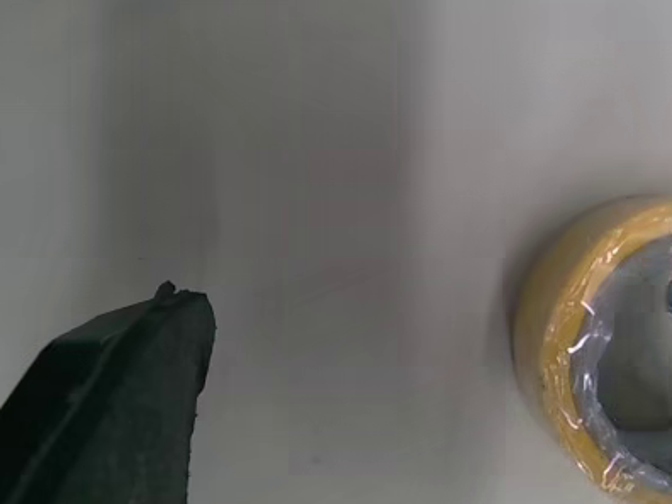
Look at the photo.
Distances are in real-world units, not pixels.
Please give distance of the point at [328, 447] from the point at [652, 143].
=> 73 millimeters
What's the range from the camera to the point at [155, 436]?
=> 77 millimeters
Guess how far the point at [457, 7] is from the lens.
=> 106 millimeters
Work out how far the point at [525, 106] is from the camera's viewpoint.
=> 106 millimeters
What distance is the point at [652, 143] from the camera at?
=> 104 millimeters
